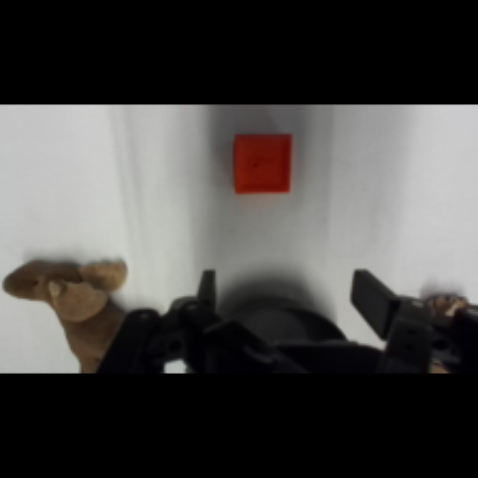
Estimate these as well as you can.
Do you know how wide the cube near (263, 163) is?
The cube near (263, 163): about 5.5 cm.
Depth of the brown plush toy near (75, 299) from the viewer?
I'd estimate 28.4 cm.
